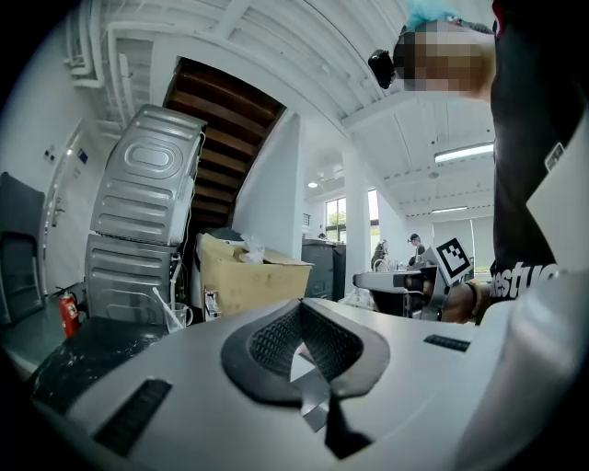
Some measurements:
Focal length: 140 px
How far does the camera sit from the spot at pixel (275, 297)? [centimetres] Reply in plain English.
69.1 cm, roughly.
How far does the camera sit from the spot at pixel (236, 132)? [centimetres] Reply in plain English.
139.0 cm, roughly.
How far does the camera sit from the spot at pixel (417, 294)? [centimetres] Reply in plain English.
16.2 cm, roughly.
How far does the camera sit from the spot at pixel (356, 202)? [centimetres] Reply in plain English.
163.4 cm, roughly.
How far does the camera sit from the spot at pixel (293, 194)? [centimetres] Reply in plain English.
117.2 cm, roughly.
